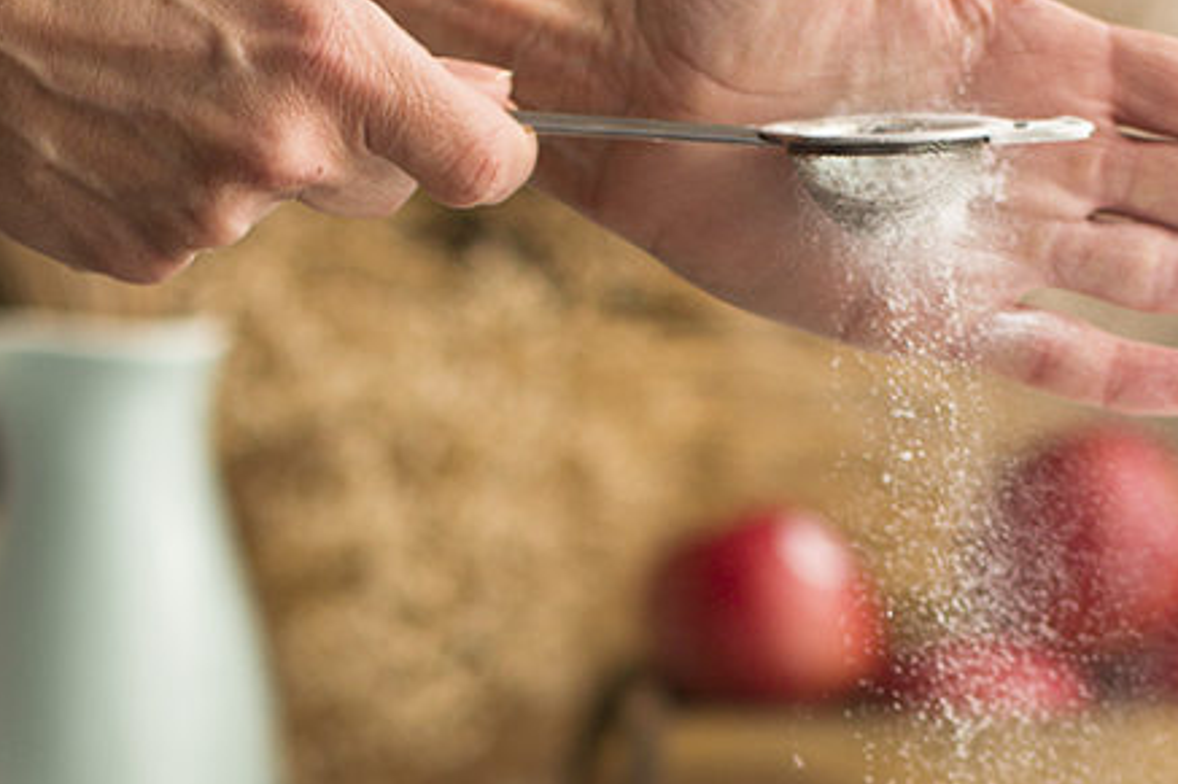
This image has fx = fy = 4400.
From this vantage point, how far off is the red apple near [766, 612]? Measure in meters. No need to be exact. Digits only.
1.6
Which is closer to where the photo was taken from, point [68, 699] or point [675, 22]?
point [675, 22]
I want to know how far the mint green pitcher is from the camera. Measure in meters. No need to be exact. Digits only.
1.5
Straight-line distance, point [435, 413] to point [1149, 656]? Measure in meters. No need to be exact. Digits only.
0.3
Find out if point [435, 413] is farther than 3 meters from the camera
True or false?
false
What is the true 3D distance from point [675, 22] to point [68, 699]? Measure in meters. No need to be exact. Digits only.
0.5
